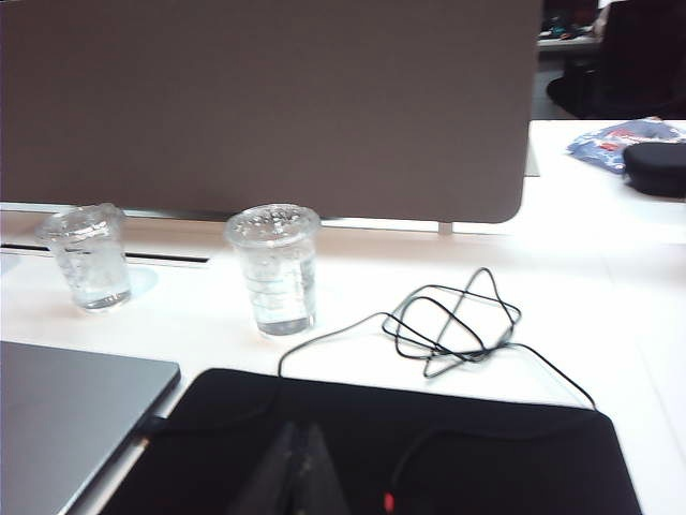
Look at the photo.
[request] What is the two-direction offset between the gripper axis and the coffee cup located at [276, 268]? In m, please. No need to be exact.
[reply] Shift 0.07 metres left and 0.17 metres down.
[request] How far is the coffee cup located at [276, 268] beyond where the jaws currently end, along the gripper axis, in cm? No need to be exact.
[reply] 32 centimetres in the pointing direction.
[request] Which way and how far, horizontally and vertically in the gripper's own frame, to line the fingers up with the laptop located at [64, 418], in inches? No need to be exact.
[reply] The gripper should go 9 inches left and 10 inches down.
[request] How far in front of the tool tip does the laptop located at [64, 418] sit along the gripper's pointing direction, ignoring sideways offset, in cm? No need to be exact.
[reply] 21 centimetres ahead.
